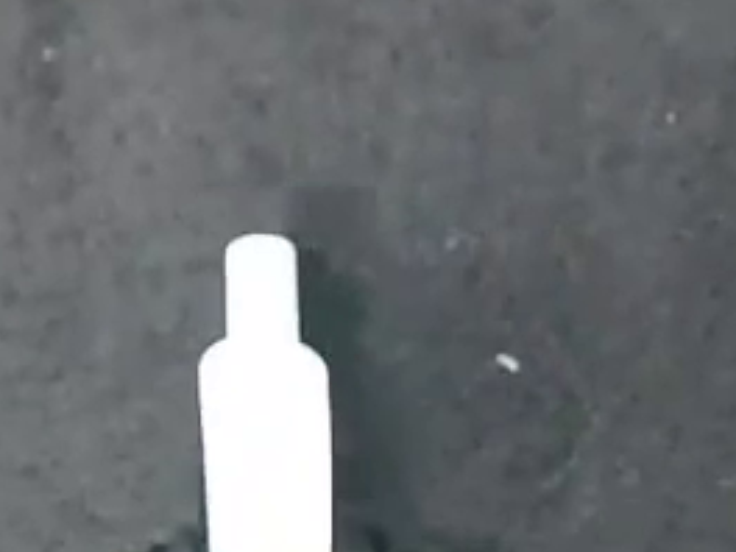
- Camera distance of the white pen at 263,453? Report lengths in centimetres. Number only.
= 11.1
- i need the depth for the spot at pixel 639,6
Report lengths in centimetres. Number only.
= 10.9
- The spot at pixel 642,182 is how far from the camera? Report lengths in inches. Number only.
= 4.5
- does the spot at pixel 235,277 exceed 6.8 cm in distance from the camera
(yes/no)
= Yes
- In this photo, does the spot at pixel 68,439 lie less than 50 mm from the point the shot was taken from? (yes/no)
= No
